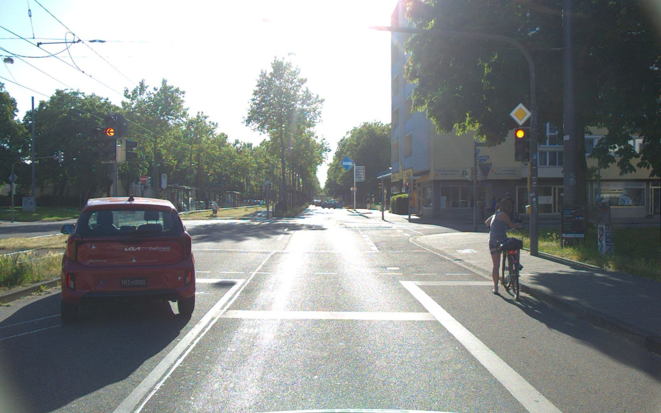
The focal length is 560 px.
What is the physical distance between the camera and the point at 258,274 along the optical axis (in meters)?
11.5

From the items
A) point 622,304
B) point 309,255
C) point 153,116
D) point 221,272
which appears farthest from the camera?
point 153,116

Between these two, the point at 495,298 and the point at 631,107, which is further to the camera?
the point at 631,107

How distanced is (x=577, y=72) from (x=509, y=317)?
1362 cm

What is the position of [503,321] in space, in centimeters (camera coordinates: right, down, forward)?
(219, 148, 726)

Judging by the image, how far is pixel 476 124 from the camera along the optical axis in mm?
23844

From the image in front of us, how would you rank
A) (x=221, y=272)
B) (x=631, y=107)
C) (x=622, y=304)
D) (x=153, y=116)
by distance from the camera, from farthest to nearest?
(x=153, y=116) → (x=631, y=107) → (x=221, y=272) → (x=622, y=304)

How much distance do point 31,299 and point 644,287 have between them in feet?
31.0

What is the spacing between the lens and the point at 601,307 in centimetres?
762

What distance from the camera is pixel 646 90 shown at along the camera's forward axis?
15.0 metres

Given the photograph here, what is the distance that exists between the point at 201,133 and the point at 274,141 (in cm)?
869

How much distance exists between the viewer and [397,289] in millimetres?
9687

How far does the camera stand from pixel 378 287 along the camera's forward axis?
32.6 ft

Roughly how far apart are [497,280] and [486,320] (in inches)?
91.8

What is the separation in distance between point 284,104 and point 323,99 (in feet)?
14.5

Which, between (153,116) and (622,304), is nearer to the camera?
(622,304)

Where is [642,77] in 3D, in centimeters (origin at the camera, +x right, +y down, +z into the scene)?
(822, -320, 1491)

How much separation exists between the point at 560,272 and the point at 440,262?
3354mm

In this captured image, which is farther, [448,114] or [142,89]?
[142,89]

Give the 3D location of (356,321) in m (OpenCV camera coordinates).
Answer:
(0.27, 1.44, 7.09)

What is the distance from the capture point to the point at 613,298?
8.21 meters

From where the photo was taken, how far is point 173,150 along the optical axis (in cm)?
5543

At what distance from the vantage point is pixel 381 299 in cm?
874
